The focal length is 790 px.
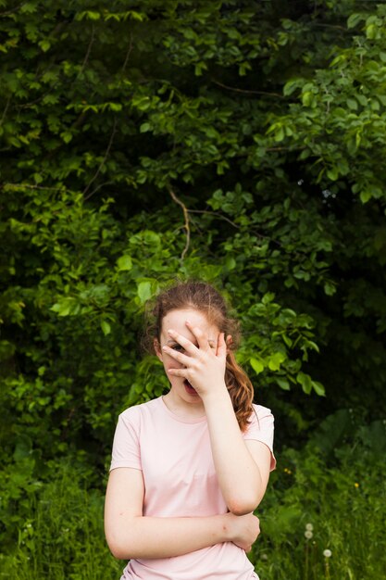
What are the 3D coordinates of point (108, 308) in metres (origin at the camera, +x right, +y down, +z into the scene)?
(-0.45, 0.10, 4.19)

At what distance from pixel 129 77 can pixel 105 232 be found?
1149 mm

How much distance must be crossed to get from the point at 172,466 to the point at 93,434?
3132 mm

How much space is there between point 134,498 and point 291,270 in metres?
3.35

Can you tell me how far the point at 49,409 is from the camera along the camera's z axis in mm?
4770

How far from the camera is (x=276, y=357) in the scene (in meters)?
3.89

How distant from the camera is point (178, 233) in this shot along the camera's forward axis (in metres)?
4.79

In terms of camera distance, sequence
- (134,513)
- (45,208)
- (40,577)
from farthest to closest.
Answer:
(45,208)
(40,577)
(134,513)

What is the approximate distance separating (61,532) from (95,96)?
8.92ft

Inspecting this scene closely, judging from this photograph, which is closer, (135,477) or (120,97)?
(135,477)

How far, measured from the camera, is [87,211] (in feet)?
15.6

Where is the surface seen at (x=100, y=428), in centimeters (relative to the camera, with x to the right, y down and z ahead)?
(-59, 89, 504)

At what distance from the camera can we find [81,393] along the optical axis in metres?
5.10

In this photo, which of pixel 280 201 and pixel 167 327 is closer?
pixel 167 327

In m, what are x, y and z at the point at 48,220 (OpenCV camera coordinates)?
(-0.89, -0.43, 4.88)

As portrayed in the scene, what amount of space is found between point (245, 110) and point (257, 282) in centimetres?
117

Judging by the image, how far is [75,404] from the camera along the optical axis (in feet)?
16.6

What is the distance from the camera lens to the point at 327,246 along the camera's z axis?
4.64m

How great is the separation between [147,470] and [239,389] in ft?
1.06

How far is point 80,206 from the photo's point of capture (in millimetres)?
4754

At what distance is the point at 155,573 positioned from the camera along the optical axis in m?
1.87

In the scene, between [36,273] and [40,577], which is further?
[36,273]

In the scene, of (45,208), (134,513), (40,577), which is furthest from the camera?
(45,208)
